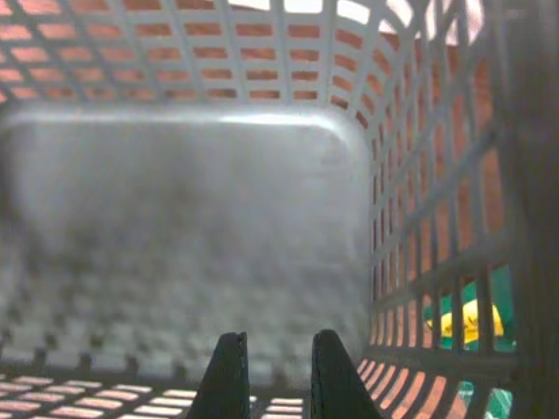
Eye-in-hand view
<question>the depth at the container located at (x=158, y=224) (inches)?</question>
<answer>14</answer>
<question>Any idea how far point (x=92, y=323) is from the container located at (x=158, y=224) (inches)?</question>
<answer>3</answer>
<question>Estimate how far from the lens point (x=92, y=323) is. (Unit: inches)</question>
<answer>13</answer>
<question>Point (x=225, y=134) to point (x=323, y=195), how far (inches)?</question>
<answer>4</answer>
